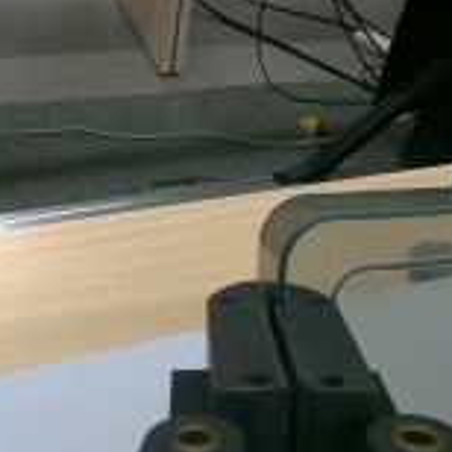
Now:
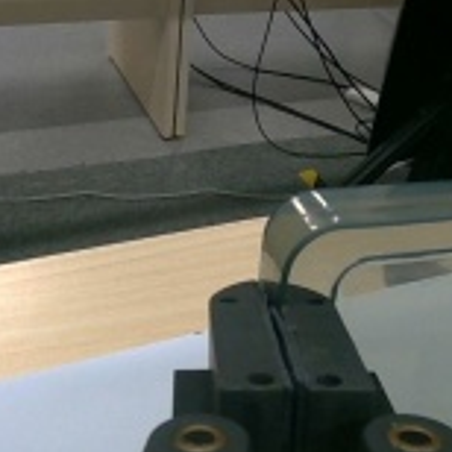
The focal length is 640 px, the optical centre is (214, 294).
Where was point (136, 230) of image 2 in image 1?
[129, 171]
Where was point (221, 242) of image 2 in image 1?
[227, 217]
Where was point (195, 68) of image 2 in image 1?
[197, 0]
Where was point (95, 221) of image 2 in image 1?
[86, 160]
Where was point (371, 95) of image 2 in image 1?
[380, 40]
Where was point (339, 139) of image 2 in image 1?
[344, 85]
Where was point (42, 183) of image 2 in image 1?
[32, 116]
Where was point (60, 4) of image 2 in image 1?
out of view
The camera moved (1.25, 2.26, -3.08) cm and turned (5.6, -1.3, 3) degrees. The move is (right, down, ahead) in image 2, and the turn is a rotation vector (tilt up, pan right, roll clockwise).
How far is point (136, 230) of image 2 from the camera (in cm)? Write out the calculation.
Same point in image 1: (129, 171)
Lens distortion: small
Corrected for the turn = (129, 171) rotated by (-5.6, 1.3, -3) degrees = (140, 239)
Disparity in y = 239 - 230 = 9 px, too small to triangulate
Estimated depth ≈ 145.2 cm
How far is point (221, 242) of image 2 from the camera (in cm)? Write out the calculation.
Same point in image 1: (227, 217)
Lens distortion: small
Corrected for the turn = (227, 217) rotated by (-5.6, 1.3, -3) degrees = (239, 279)
Disparity in y = 279 - 242 = 37 px
Pixels from centre = 279 - 294 = -15 px
Depth = (focal length · move down - pixels from centre · move ahead) / disparity = (640 · 2.26 - (-15) · (-3.08)) / 37 = (1446.4 - 46.2) / 37 = 1400.2 / 37 = 37.8 cm
